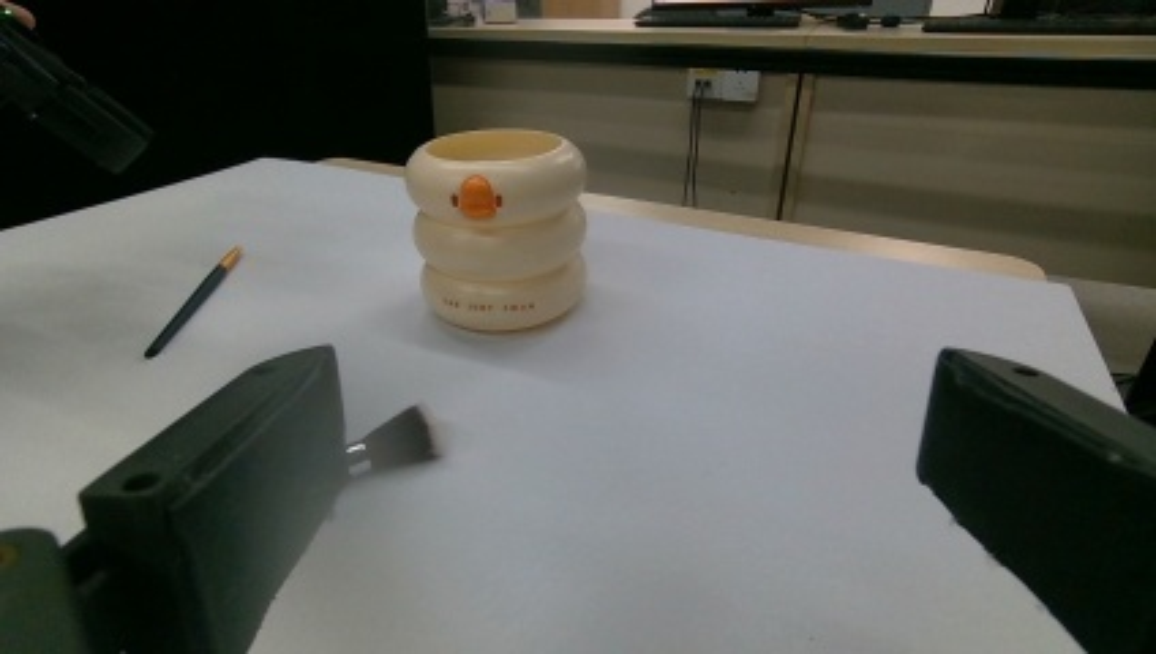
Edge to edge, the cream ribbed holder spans four inches.
